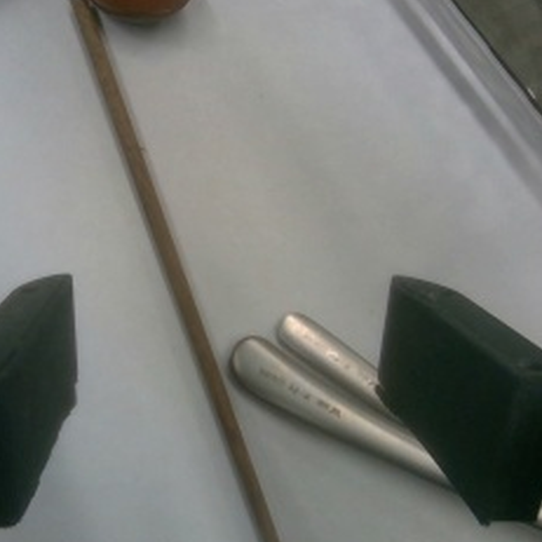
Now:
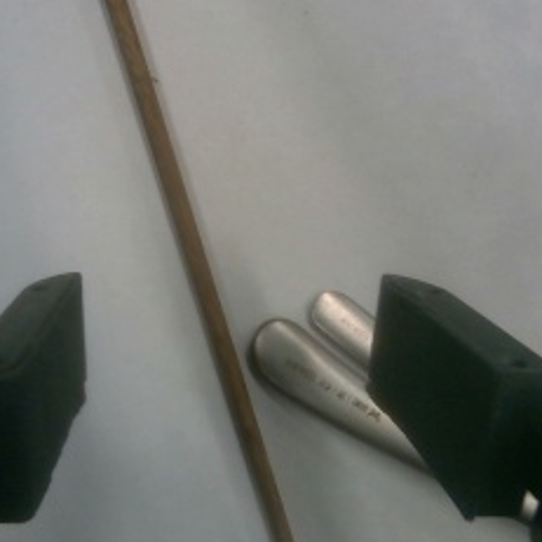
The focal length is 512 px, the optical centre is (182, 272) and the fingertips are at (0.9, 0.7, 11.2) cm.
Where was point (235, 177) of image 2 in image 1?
[211, 223]
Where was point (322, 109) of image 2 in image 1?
[279, 169]
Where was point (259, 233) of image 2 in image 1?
[232, 267]
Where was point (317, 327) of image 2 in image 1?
[284, 342]
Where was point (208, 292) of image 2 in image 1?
[192, 316]
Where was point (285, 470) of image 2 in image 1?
[263, 466]
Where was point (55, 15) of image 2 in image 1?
[60, 100]
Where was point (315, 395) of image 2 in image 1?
[285, 398]
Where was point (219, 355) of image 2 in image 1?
[203, 368]
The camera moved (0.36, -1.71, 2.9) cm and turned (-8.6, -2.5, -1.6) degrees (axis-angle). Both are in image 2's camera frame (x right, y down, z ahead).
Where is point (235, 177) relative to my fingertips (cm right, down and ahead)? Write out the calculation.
In image 1: (211, 223)
Lens distortion: small
Corrected for the turn = (211, 223) rotated by (8.6, 2.5, 1.6) degrees = (237, 145)
Parallax in y = 145 - 177 = -32 px
Pixels from centre = 145 - 272 = -127 px
Depth = (focal length · move down - pixels from centre · move ahead) / parallax = (512 · (-1.71) - (-127) · 2.9) / (-32) = (-875.52 - (-368.3)) / (-32) = -507.22 / (-32) = 15.9 cm
Right of the camera = (x - centre x) · depth / focal length = (235 - 182) · 15.9 / 512 = 1.6 cm
Down from the camera = (y - centre y) · depth / focal length = (177 - 272) · 15.9 / 512 = -3.0 cm
Offset = (right, down, depth) - fingertips = (1.6, -3.0, 15.9) - (0.9, 0.7, 11.2) = (0.7, -3.7, 4.7) cm
Would the fingertips close on that exact spot? no
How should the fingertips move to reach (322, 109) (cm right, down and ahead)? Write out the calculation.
In image 1: (279, 169)
Lens distortion: small
Corrected for the turn = (279, 169) rotated by (8.6, 2.5, 1.6) degrees = (311, 88)
Parallax in y = 88 - 109 = -21 px
Pixels from centre = 88 - 272 = -184 px
Depth = (focal length · move down - pixels from centre · move ahead) / parallax = (512 · (-1.71) - (-184) · 2.9) / (-21) = (-875.52 - (-533.6)) / (-21) = -341.92 / (-21) = 16.3 cm
Right of the camera = (x - centre x) · depth / focal length = (322 - 182) · 16.3 / 512 = 4.5 cm
Down from the camera = (y - centre y) · depth / focal length = (109 - 272) · 16.3 / 512 = -5.2 cm
Offset = (right, down, depth) - fingertips = (4.5, -5.2, 16.3) - (0.9, 0.7, 11.2) = (3.6, -5.9, 5.1) cm
Would the fingertips close on that exact spot? no
